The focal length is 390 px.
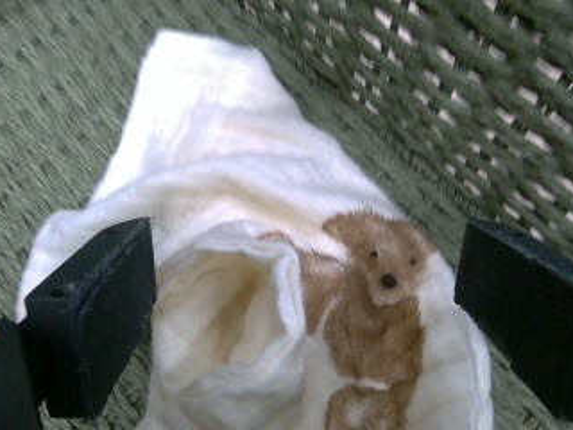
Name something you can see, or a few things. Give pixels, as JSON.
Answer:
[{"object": "cloth", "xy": [251, 269]}, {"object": "brown bear", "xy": [373, 300]}]

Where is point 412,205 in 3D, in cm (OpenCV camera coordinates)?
(5.2, -0.4, 16.2)

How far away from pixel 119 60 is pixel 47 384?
16.0cm

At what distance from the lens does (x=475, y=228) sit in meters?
0.092

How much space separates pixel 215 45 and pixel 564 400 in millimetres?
170

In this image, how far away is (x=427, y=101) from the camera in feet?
0.445

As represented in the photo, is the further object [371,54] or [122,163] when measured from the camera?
[122,163]

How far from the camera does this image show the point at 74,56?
0.180 m

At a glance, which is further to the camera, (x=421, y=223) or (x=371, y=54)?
(x=421, y=223)

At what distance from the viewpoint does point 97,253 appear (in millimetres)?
76

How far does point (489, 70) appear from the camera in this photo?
11.0cm

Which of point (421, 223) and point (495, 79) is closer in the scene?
point (495, 79)

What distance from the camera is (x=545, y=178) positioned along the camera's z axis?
122 millimetres

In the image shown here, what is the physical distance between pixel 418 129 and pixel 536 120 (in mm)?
44

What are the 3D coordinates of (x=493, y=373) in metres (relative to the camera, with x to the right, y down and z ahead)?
(0.076, 0.059, 0.145)

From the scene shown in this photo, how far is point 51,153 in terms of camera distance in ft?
0.544

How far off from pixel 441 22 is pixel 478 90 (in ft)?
0.075

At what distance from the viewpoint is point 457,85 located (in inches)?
4.78
